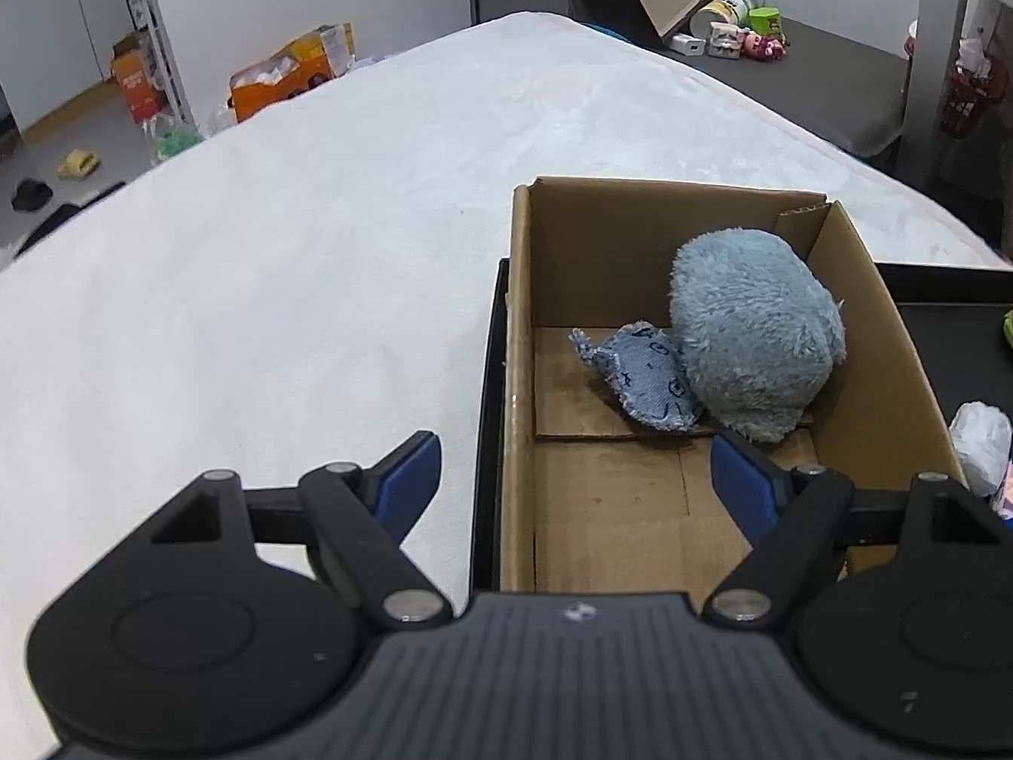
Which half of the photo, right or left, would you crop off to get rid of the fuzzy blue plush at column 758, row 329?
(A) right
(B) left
A
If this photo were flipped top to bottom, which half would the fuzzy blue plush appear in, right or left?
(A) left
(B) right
B
